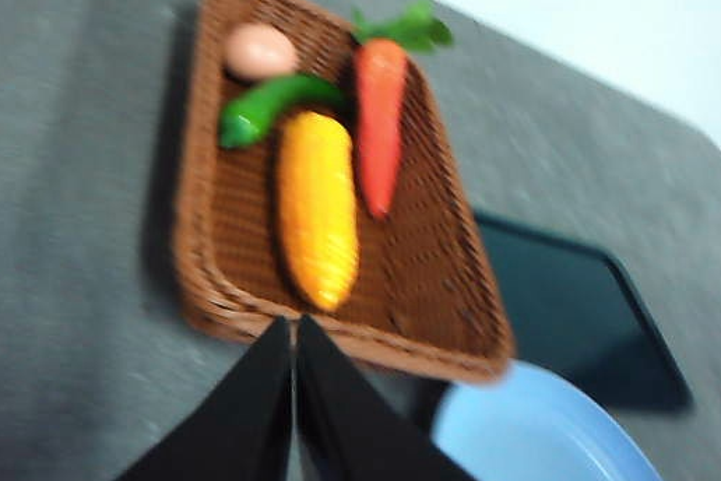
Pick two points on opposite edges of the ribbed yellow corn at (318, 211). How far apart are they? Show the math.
True size ~ 4.5 cm
Opposite edges: (278, 214), (355, 209)
Apparent size = sqrt((355 - 278)**2 + (214 - 209)**2) = 77 px
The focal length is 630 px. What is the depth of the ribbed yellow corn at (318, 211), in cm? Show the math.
Distance = focal length * true size / apparent size = 630 * 4.5 / 77 = 36.8 cm
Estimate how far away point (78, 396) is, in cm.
27.8
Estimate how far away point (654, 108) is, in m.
1.051
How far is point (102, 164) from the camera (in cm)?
36.8
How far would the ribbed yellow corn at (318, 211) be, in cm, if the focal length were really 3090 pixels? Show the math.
Distance = focal length * true size / apparent size = 3090 * 4.5 / 77 = 180.6 cm
